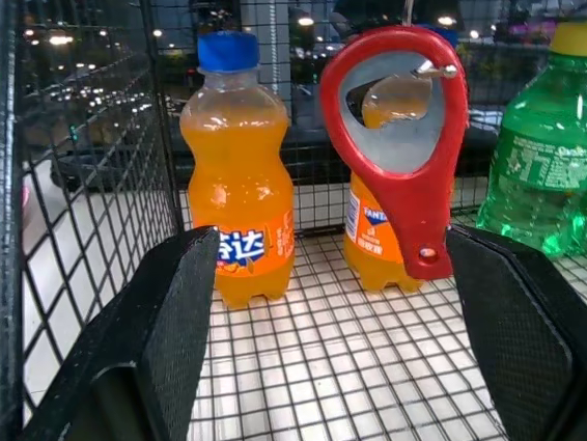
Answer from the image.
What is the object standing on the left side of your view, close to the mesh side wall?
A bottle of orange soda
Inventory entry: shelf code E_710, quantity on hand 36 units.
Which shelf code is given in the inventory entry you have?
E_710
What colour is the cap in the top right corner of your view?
Yellow
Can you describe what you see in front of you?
Two dark gripper fingers reach into a wire mesh basket where a red tool with a metal plate hangs in front of two bottles of orange drink and a green bottle.
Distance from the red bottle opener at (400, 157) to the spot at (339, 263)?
about 183 mm
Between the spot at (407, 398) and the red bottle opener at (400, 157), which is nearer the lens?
the red bottle opener at (400, 157)
